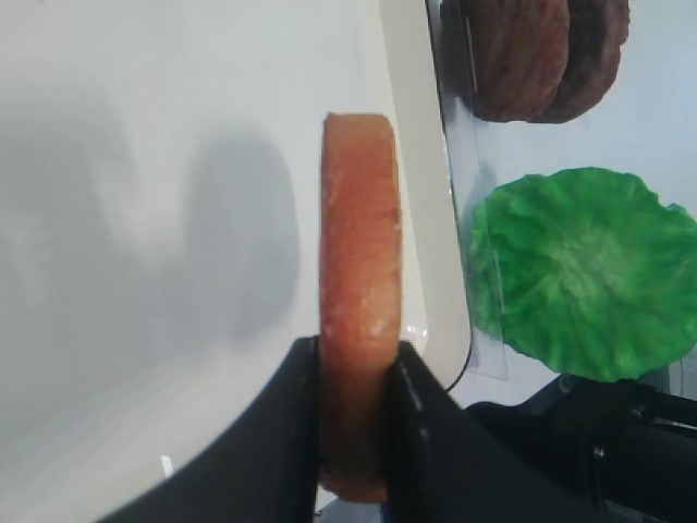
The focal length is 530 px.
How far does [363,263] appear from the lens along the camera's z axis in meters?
0.10

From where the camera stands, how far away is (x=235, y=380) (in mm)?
234

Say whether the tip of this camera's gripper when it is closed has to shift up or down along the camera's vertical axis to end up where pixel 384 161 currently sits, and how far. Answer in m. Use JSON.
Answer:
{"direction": "up", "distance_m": 0.042}

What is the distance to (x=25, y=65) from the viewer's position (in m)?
0.18

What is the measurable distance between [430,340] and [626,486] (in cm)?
22.5

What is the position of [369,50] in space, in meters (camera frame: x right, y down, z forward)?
(0.010, -0.096, 0.276)

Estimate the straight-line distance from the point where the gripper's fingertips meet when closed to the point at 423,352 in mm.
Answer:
199

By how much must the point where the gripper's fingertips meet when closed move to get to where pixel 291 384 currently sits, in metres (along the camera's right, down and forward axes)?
(-0.011, -0.002, -0.027)

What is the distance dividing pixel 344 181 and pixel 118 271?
0.441 ft

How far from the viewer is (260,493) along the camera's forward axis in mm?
63

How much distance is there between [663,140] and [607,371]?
0.31 metres

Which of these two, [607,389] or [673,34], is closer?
[607,389]

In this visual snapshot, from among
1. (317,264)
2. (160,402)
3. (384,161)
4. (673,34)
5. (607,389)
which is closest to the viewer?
(384,161)

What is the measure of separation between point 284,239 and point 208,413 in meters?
0.08

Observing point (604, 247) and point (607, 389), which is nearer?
point (604, 247)

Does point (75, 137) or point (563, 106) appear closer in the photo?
point (75, 137)

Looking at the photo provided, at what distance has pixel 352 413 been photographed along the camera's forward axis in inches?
3.89

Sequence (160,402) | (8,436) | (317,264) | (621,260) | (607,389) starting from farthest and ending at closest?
(607,389) → (621,260) → (317,264) → (160,402) → (8,436)

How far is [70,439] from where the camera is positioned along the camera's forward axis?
0.19 meters

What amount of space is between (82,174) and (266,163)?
76 mm

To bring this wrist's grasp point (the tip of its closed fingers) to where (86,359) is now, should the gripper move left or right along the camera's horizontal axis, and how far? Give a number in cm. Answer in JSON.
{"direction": "left", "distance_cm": 9.7}

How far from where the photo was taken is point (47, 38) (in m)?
0.18

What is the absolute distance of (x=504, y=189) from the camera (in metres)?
0.32

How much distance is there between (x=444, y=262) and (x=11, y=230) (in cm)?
20.5

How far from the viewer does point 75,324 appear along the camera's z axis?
0.19 meters

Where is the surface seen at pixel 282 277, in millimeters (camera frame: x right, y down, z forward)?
(-31, 18, 247)

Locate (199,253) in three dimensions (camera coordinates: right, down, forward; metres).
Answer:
(-0.062, 0.007, 0.221)
